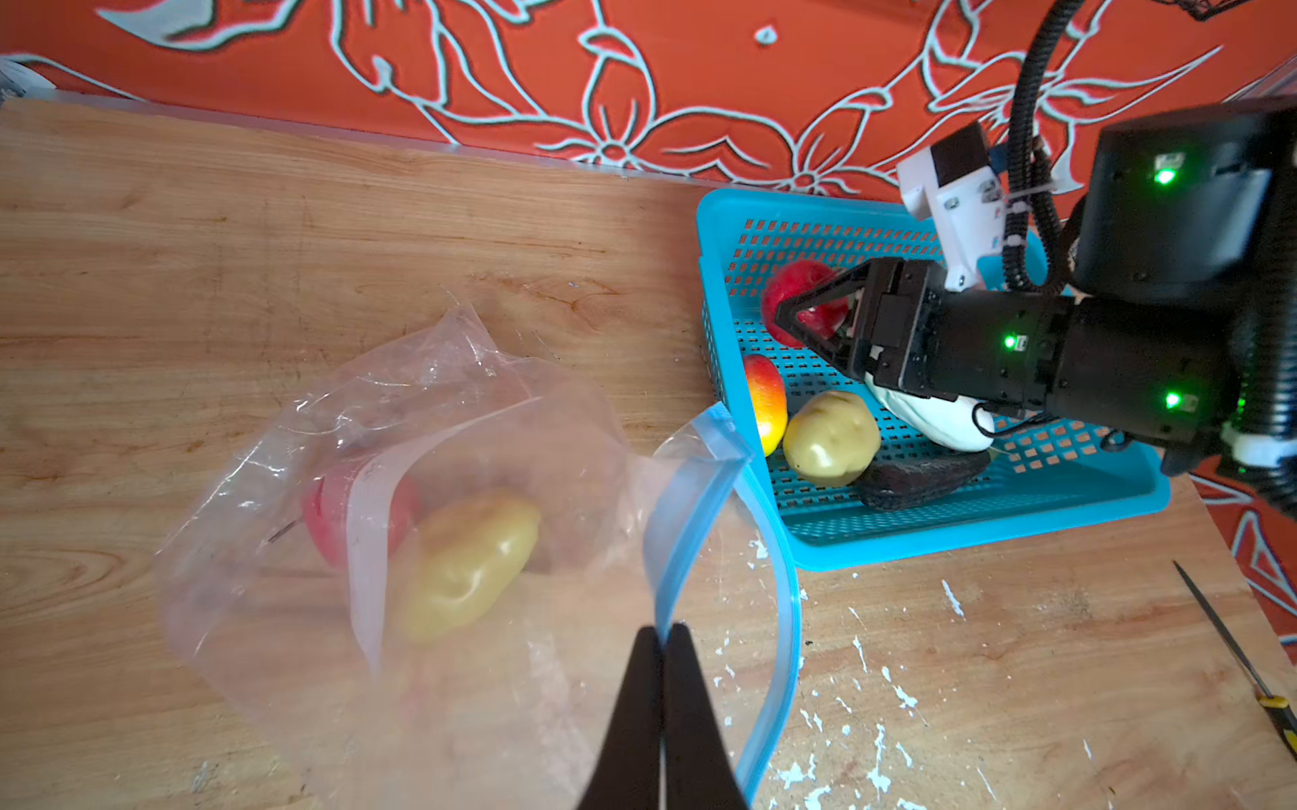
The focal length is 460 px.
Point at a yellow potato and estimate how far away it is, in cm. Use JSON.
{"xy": [831, 437], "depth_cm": 35.1}
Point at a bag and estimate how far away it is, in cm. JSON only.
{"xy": [416, 575], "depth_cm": 24.9}
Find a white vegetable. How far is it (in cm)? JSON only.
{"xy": [943, 420], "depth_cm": 40.0}
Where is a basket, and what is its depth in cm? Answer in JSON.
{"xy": [1056, 484], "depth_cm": 40.6}
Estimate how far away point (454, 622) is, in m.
0.250
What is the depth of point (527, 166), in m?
0.453
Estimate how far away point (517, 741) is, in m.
0.276
